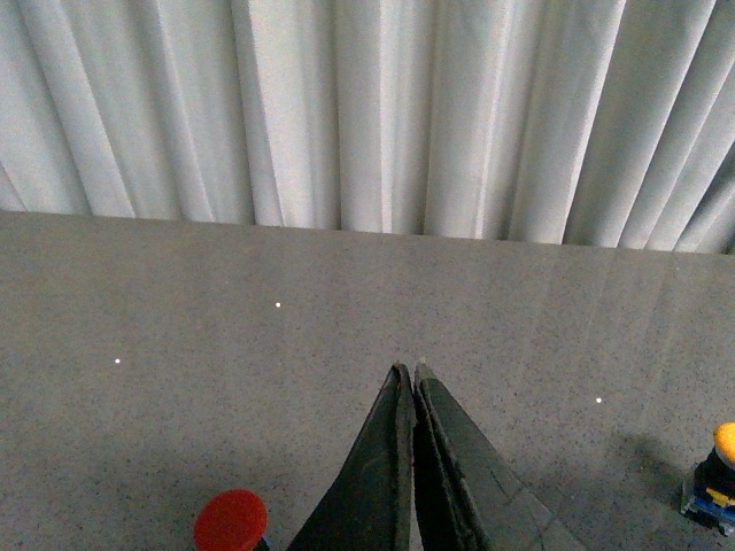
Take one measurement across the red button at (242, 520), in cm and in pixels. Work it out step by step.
Real size ≈ 3.6 cm
Opposite edges: (196, 520), (267, 520)
Size in pixels = 267 - 196 = 71 px
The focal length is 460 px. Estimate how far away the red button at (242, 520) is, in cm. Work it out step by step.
Distance from the camera = focal length · real size / size in pixels = 460 · 3.6 / 71 = 23.3 cm
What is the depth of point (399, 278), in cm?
60.0
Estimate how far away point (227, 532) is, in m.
0.223
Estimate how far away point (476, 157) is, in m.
0.619
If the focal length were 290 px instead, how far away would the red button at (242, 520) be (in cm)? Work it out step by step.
Distance from the camera = focal length · real size / size in pixels = 290 · 3.6 / 71 = 14.7 cm
